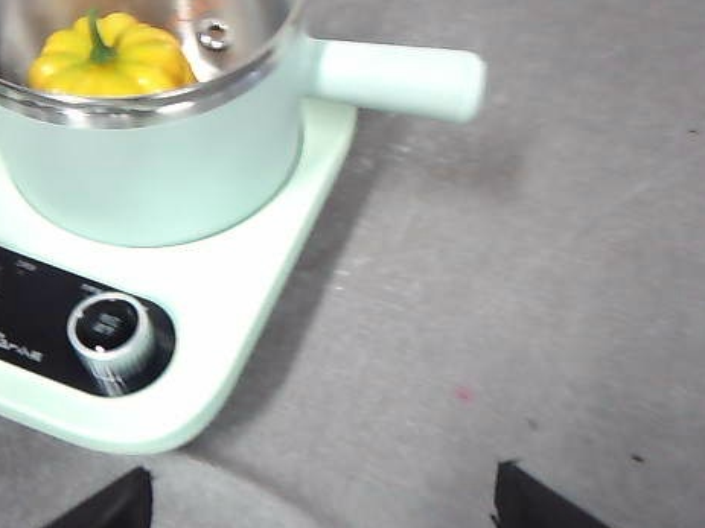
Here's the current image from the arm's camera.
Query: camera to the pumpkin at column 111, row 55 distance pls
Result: The pumpkin at column 111, row 55 sits about 321 mm away.
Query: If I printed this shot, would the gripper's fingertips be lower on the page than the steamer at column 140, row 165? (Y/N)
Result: Y.
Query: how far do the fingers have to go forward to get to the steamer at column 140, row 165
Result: Roughly 181 mm ahead of the tips.
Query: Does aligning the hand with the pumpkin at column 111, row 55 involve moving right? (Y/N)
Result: N
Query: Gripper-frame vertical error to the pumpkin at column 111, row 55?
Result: Shift 72 mm up.
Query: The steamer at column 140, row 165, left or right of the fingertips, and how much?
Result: Approximately 74 mm left.
